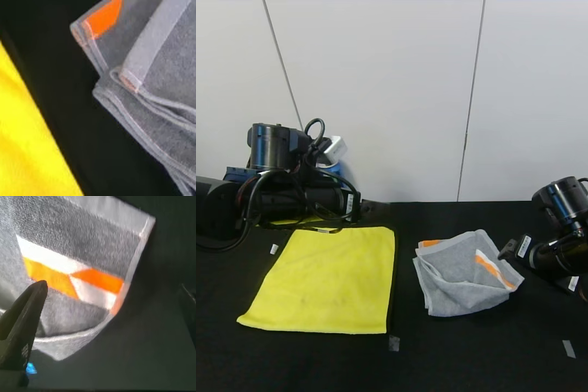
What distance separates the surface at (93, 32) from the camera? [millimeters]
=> 329 millimetres
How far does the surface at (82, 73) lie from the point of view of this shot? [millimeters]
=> 326 millimetres
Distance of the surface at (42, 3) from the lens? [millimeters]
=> 330 millimetres
